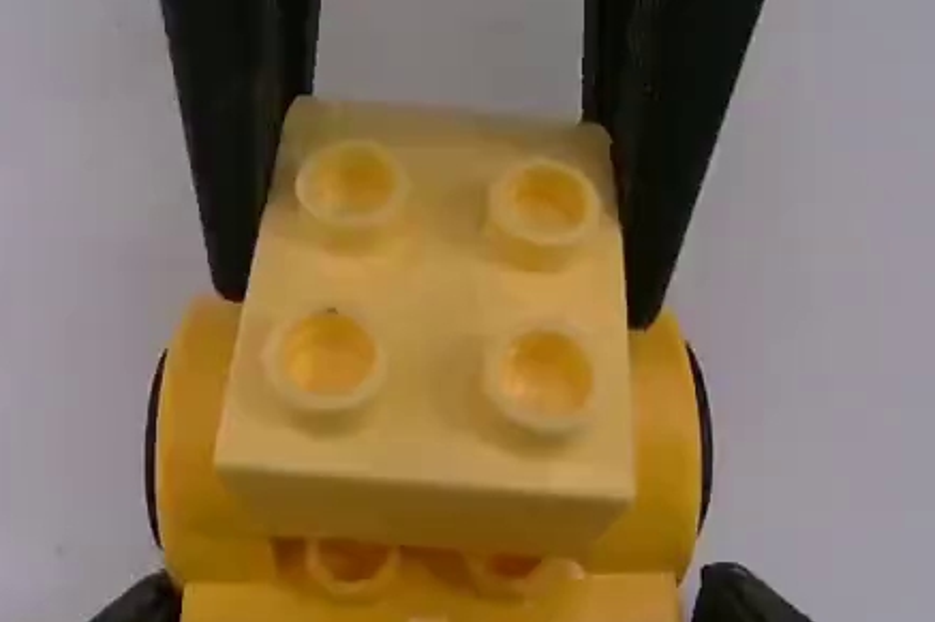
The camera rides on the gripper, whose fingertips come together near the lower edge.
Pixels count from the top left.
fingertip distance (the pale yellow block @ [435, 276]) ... 1.7 inches
